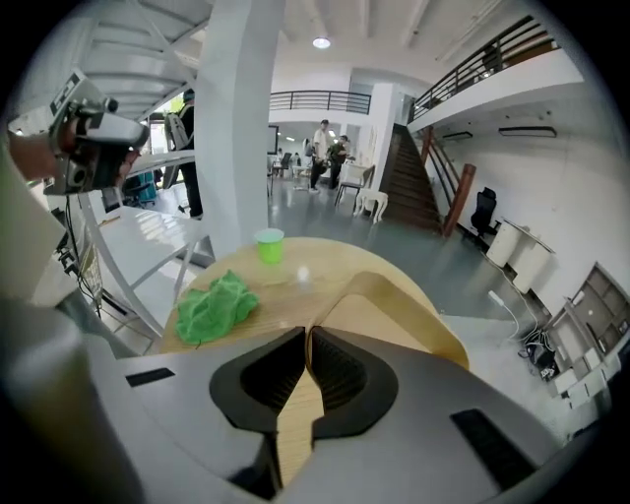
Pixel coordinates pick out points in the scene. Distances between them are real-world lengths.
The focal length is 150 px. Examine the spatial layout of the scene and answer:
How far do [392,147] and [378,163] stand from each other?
0.330 meters

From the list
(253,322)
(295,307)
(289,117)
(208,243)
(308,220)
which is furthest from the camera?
(289,117)

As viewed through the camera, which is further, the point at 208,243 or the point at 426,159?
the point at 426,159

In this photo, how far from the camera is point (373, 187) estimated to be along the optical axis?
2.200m

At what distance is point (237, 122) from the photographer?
399 millimetres

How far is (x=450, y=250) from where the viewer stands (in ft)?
5.600

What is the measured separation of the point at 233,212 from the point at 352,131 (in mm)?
5955

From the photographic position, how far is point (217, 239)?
2.211 feet

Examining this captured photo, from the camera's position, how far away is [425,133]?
2.793 metres

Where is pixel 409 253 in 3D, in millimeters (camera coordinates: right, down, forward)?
(1076, 22, 1498)

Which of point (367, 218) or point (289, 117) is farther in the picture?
point (289, 117)

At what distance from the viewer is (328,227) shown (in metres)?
1.877

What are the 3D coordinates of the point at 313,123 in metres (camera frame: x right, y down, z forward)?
(0.014, -4.815, 4.560)

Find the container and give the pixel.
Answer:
[394, 306]

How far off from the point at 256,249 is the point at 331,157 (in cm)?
409.5

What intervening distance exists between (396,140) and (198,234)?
8.533 feet

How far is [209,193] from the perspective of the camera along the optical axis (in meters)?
0.540

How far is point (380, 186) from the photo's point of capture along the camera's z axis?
7.025 ft
